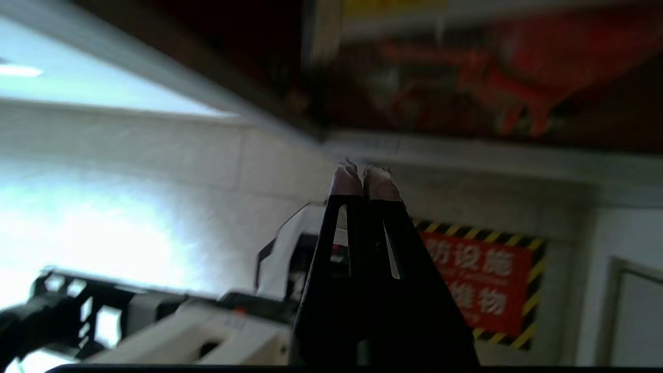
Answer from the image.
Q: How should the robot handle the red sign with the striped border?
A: Leave it in place and uncovered.
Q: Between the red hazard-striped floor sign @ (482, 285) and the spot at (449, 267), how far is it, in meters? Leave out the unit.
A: 0.13
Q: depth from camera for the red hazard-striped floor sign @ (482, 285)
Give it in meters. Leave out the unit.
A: 1.23
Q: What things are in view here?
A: A black gripper, a red sign with a striped border, black and white machine parts, blurry red equipment and a pale tiled surface.
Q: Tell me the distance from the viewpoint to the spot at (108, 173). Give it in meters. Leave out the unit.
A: 1.77
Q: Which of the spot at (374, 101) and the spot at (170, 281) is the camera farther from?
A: spot at (170, 281)
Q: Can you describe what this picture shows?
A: A dark, blurry view past a black gripper, with a pale wall or floor, a red sign with white Chinese characters and a black-and-yellow striped border, some red equipment at the top, and black and white machine parts at the lower left.
